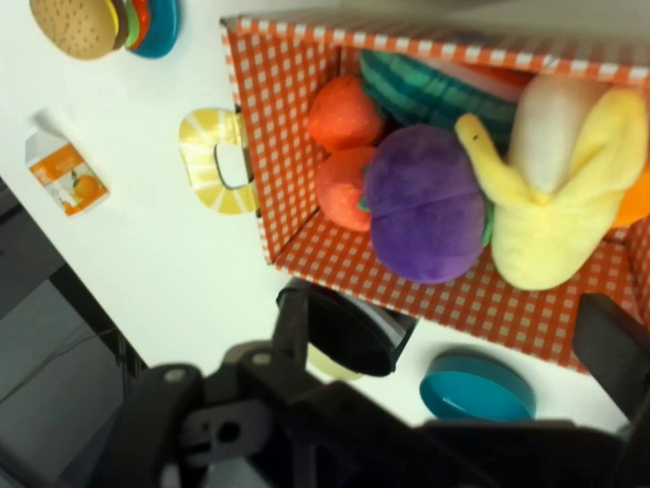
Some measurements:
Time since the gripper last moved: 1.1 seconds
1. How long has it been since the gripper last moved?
1.1 seconds
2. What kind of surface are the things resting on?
They are on a plain white tabletop.
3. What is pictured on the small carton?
An orange fruit
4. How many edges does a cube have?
12 edges
5. So how far away from us is the spot at pixel (354, 327) in this picture?
Around 429 mm.
6. Is the spot at pixel (106, 297) further back in the scene than the spot at pixel (14, 278)?
no
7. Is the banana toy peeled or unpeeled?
The banana toy is partly peeled, with its pale inside showing.
8. From this vantage point, how far off is the spot at pixel (414, 404)?
It's roughly 583 mm from the lens.
9. Is the red-checked basket @ (286, 129) farther from the camera than the purple plush toy @ (428, 204), or is it the other way around?
The red-checked basket is the farther one.
